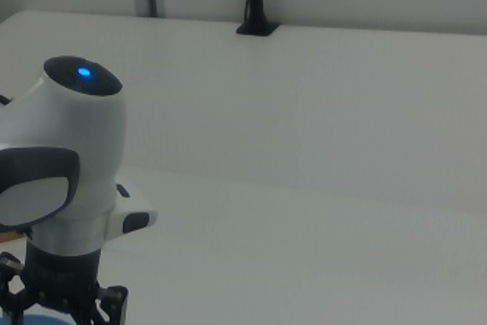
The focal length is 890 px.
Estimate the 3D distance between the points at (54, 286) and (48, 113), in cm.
20.7
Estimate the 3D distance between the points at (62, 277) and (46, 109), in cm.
19.7
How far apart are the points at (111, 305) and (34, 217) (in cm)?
18.3
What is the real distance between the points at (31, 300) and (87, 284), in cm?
7.2
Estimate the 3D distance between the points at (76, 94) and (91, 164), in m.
0.069
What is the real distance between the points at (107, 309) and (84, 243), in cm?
10.5
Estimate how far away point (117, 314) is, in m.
0.900
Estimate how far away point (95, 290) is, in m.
0.906
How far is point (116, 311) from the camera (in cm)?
89.8
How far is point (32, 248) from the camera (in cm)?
85.3
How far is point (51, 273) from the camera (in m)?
0.857
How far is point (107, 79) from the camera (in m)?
0.751
